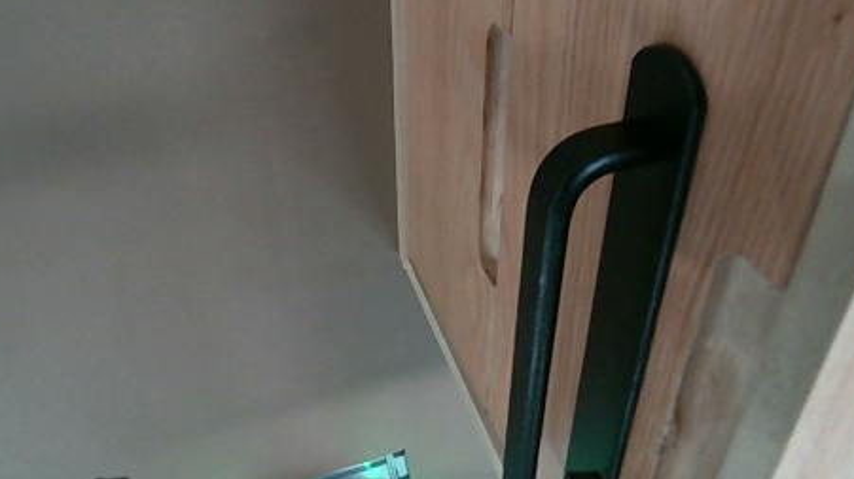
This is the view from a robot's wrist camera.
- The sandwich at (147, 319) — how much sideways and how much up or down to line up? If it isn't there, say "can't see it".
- can't see it
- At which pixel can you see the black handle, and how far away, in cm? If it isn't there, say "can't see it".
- (604, 301), 22.6 centimeters
